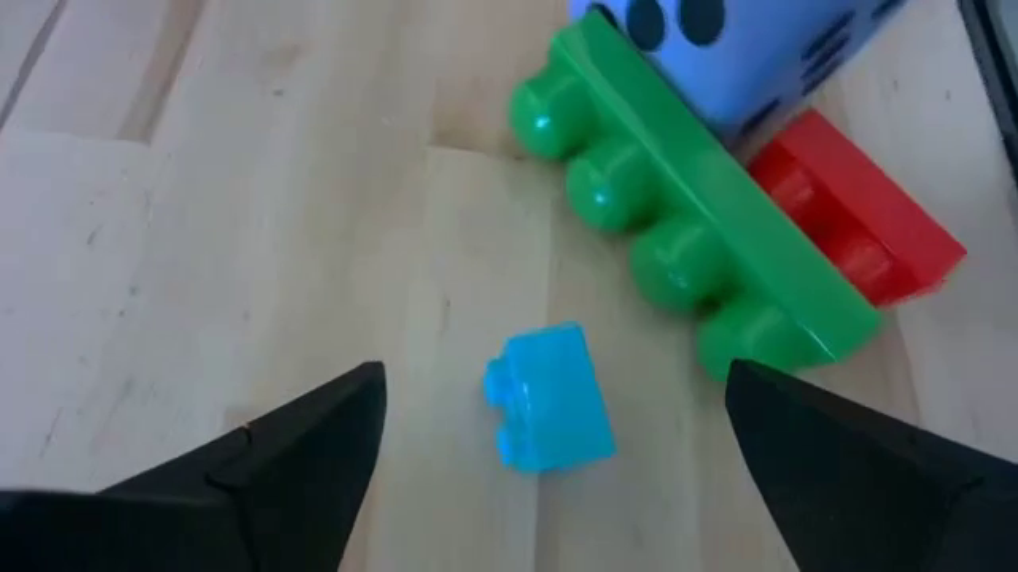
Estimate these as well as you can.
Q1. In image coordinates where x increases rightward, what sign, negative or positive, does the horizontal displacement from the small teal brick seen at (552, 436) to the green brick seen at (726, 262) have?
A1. positive

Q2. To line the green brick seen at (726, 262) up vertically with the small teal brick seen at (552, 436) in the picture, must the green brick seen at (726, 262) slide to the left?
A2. yes

